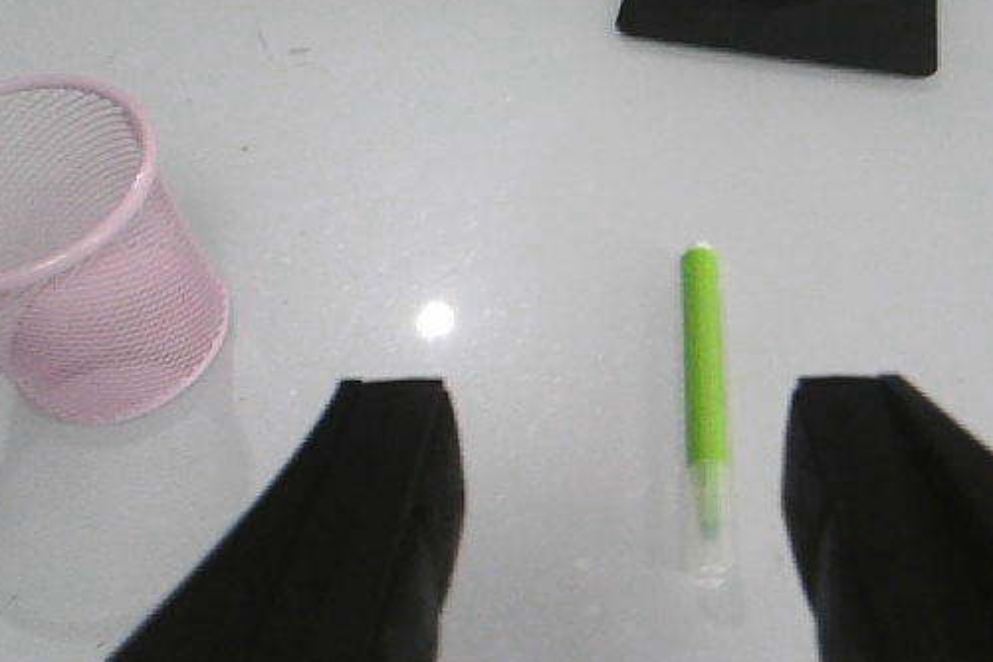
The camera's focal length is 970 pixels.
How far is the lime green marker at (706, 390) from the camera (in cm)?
37.1
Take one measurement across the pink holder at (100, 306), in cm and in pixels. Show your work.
Real span ≈ 12.4 cm
Opposite edges: (100, 84), (100, 423)
Apparent span = 423 - 84 = 339 px
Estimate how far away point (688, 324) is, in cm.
38.7
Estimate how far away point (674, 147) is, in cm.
45.7
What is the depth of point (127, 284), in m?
0.324
